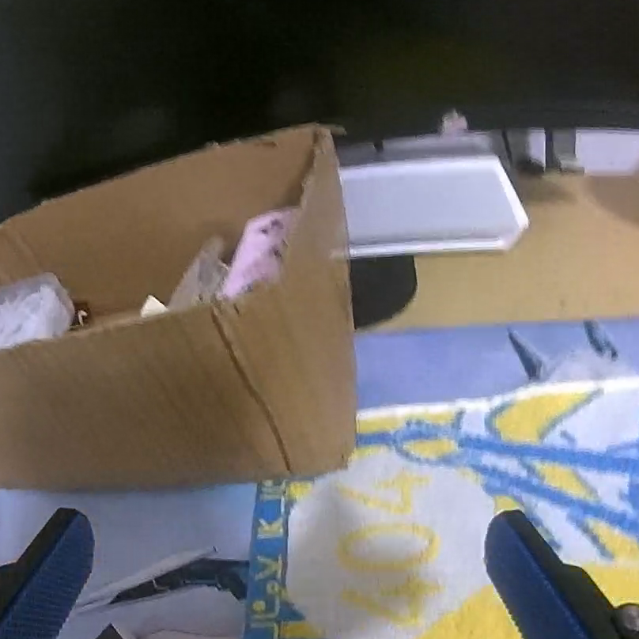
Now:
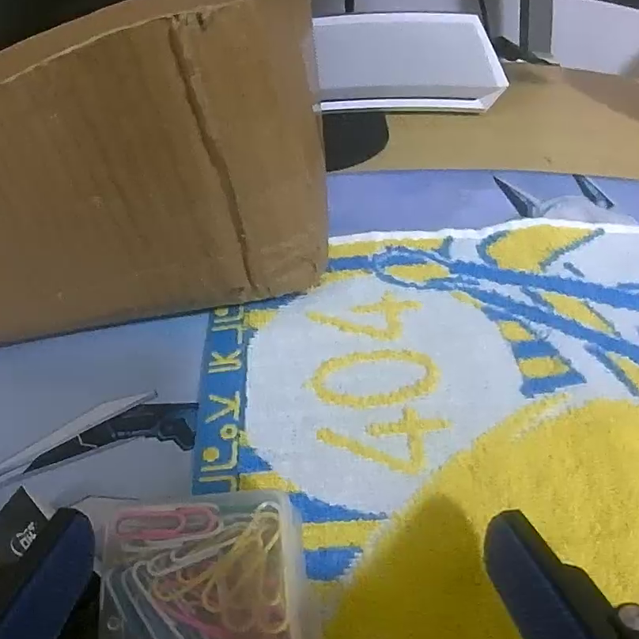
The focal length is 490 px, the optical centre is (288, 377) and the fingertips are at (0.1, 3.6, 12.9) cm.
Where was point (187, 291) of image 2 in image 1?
[236, 471]
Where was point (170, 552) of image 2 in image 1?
out of view
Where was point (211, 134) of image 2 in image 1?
[251, 384]
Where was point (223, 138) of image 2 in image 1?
[260, 386]
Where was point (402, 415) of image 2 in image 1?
[407, 580]
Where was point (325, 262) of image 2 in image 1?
[353, 441]
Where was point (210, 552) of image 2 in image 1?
out of view
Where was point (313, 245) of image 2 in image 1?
[339, 439]
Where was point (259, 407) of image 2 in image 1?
[296, 568]
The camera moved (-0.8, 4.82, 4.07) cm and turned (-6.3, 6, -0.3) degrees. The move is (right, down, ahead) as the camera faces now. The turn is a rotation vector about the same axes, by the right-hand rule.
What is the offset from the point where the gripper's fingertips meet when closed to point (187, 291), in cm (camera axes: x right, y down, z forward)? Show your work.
In image 1: (236, 471)
Lens distortion: small
Without the rotation = (236, 471) rotated by (6.3, -6, 0.3) degrees = (184, 417)
Shift in y = 417 − 291 = 126 px
Pixels from centre = 417 − 377 = 40 px
Depth = (focal length × move down − pixels from centre × move ahead) ÷ shift = (490 × 4.82 − 40 × 4.07) ÷ 126 = (2361.8 − 162.8) ÷ 126 = 2199 ÷ 126 = 17.5 cm
Right of the camera = (x − centre x) × depth ÷ focal length = (187 − 288) × 17.5 ÷ 490 = -3.6 cm
Down from the camera = (y − centre y) × depth ÷ focal length = (291 − 377) × 17.5 ÷ 490 = -3.1 cm
Offset = (right, down, depth) − fingertips = (-3.6, -3.1, 17.5) − (0.1, 3.6, 12.9) = (-3.7, -6.7, 4.6) cm
Between the fingers? no
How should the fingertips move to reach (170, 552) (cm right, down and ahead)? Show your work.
In image 1: out of view, so can't triangulate
Depth ≈ 11.2 cm
Right of the camera ≈ -2.9 cm
Down from the camera ≈ 4.3 cm
Offset = (right, down, depth) − fingertips = (-2.9, 4.3, 11.2) − (0.1, 3.6, 12.9) = (-3.0, 0.7, -1.7) cm
Between the fingers? maybe
